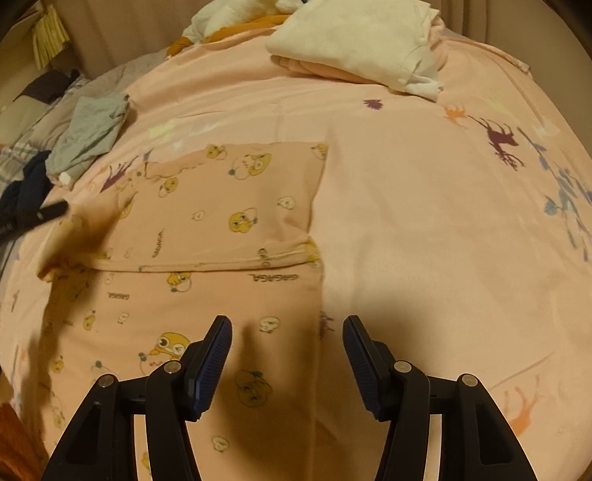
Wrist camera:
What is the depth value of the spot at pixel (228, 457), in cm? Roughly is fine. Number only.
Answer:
10
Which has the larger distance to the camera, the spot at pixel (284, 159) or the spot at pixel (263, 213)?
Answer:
spot at pixel (284, 159)
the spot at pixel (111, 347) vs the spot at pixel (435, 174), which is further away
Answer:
spot at pixel (435, 174)
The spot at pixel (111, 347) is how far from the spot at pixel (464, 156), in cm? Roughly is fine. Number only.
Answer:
39
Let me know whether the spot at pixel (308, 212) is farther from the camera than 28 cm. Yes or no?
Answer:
No.
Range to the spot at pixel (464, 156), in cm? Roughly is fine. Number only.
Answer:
21
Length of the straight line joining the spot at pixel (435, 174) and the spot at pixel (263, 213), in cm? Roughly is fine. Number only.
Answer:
16
